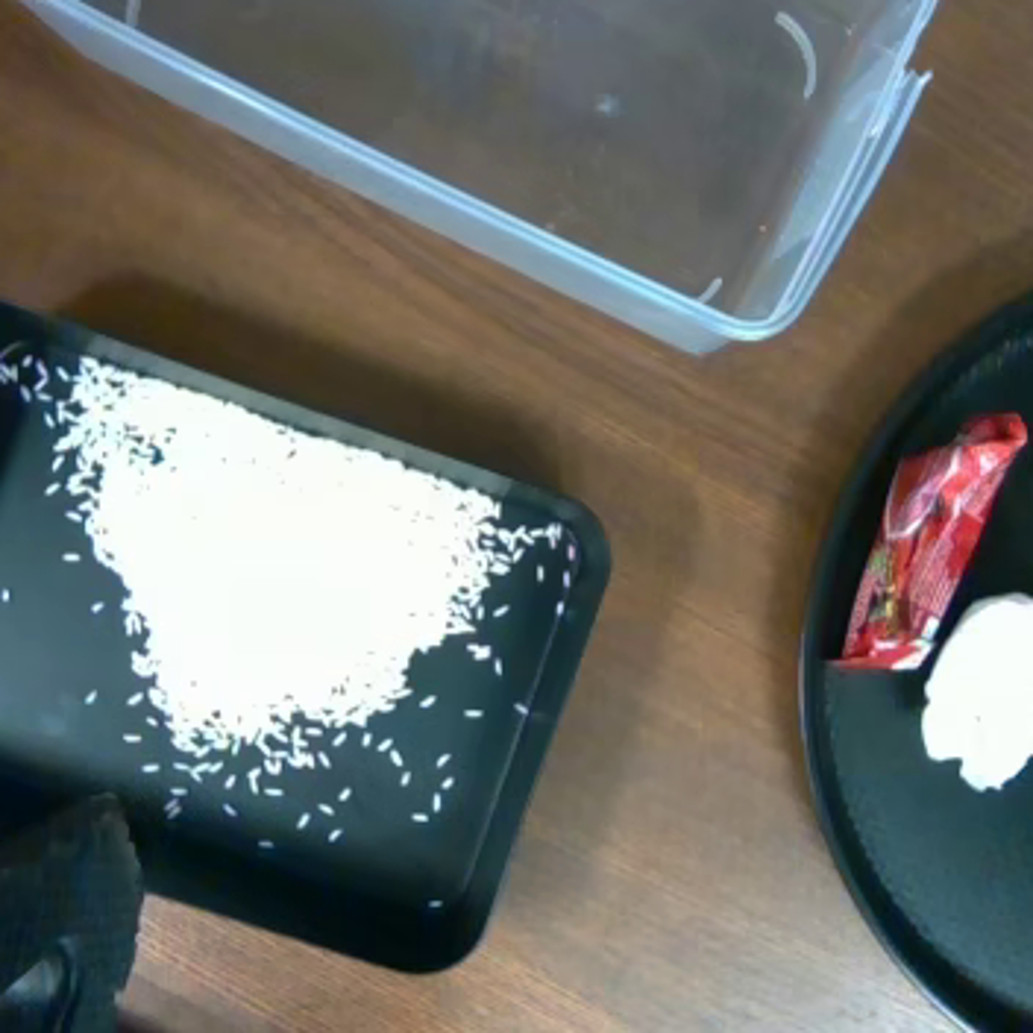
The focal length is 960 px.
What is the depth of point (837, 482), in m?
0.41
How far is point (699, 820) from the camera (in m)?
0.40
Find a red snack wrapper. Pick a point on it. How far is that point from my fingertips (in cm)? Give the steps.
Where the fingertips would meet: pixel (598, 843), depth ≈ 9.5 cm
Red snack wrapper: pixel (946, 479), depth ≈ 36.9 cm
Forward = object depth − fingertip depth = 36.9 − 9.5 = 27.4 cm
Right of the fingertips ≈ 13.2 cm
Down from the fingertips ≈ -4.4 cm
Total distance = √(forward² + right² + down²) = √(27.4² + 13.2² + (-4.4)²) = 30.7 cm
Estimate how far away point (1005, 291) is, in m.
0.42
